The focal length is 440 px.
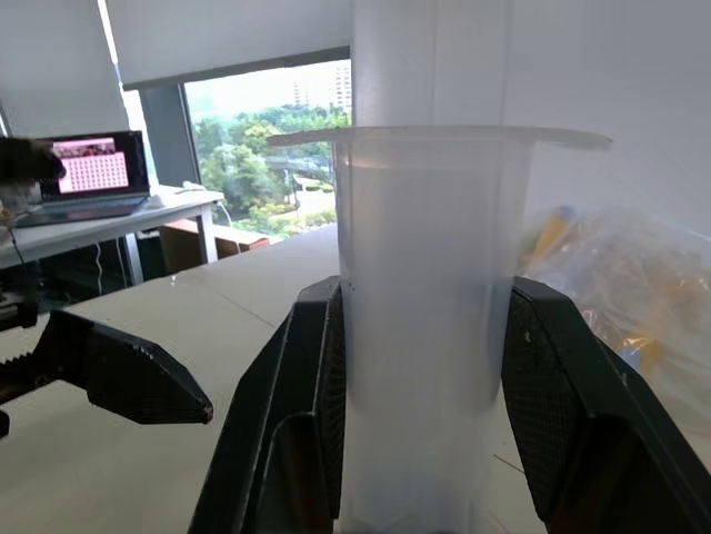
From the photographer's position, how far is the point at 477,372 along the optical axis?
0.084m

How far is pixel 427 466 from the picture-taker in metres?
0.090

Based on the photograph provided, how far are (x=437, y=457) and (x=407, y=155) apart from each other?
6.1 cm

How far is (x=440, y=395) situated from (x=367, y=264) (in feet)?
0.097

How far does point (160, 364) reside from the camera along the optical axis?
0.542 ft

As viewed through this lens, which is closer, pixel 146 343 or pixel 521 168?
pixel 521 168

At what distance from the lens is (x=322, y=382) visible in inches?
2.54

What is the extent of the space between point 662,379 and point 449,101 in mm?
307

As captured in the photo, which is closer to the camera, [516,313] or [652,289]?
[516,313]

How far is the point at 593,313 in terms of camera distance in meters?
0.342

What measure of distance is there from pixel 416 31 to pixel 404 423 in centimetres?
7.3

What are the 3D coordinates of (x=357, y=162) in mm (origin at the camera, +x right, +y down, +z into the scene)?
(1, -18, 77)

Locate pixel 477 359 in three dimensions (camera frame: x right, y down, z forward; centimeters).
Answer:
(2.4, 1.8, 8.3)

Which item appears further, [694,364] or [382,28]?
[694,364]

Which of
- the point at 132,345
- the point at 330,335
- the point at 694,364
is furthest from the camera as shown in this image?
the point at 694,364

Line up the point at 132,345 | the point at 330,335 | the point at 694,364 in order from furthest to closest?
the point at 694,364 > the point at 132,345 > the point at 330,335

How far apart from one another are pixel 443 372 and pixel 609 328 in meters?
0.304

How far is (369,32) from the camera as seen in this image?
0.077m

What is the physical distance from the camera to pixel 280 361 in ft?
0.221

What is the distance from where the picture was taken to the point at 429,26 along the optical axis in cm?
7.4

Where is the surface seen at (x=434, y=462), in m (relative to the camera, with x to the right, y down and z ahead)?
(0.018, 0.040, 0.089)

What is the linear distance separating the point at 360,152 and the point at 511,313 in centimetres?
4.1

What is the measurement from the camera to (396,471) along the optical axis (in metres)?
0.092
